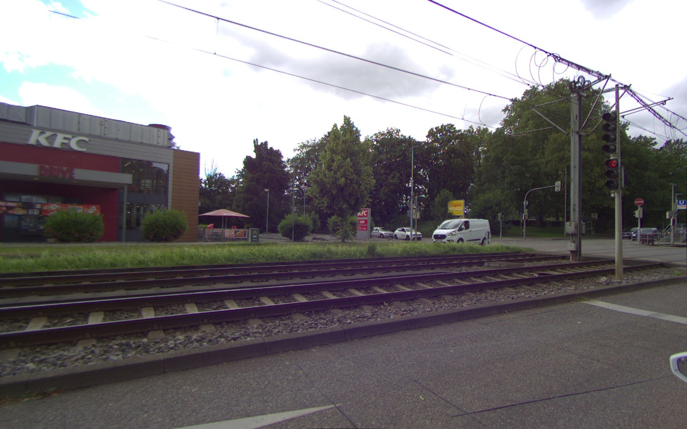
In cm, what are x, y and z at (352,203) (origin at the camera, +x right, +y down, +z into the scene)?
(51, -100, 2703)

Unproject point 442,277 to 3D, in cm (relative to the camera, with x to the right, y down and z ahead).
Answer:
(258, 156, 946)

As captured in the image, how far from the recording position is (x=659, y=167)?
6326 centimetres

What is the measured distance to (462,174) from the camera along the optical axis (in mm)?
60864

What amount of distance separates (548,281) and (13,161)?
89.7 ft

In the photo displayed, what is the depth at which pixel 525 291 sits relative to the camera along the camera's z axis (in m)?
7.16

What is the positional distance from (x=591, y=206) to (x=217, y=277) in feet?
209

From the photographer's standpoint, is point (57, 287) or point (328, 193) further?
point (328, 193)

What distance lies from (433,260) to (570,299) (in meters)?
7.39

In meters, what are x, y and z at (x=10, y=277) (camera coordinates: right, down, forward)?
(-7.20, 1.24, 7.55)

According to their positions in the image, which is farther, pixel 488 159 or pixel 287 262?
pixel 488 159

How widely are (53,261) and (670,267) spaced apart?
59.9 feet

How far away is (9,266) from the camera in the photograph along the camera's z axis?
8.48 metres

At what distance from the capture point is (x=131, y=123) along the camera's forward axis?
99.4 feet

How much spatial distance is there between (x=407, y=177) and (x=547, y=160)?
2190 centimetres

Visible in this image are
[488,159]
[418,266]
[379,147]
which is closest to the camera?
[418,266]

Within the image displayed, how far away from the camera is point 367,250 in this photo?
1405 cm

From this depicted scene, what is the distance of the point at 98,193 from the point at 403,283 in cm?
2819

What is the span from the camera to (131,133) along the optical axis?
30.3 metres

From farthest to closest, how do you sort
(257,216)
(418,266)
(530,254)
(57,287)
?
(257,216) → (530,254) → (418,266) → (57,287)

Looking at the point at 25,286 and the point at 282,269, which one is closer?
the point at 25,286

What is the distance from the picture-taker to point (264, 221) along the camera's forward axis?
51.1 meters

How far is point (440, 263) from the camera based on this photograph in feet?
40.7
